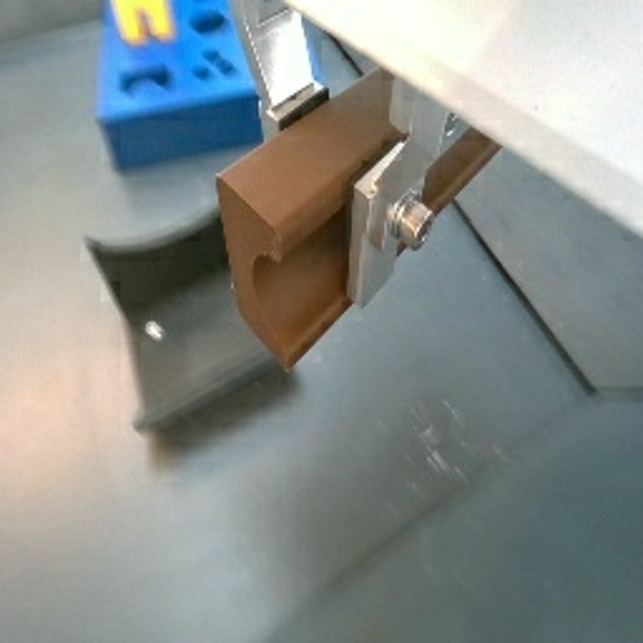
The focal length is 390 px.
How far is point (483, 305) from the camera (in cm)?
35.1
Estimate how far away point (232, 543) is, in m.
0.264
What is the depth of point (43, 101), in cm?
47.8
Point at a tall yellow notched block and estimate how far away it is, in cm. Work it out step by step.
Pixel: (136, 21)
Endpoints: (116, 22), (172, 22)
Size in the image = 172 − 116 = 56 px
Physical size ≈ 5.9 cm
Distance = focal length × physical size ÷ size in the image = 390 × 5.9 ÷ 56 = 41.1 cm
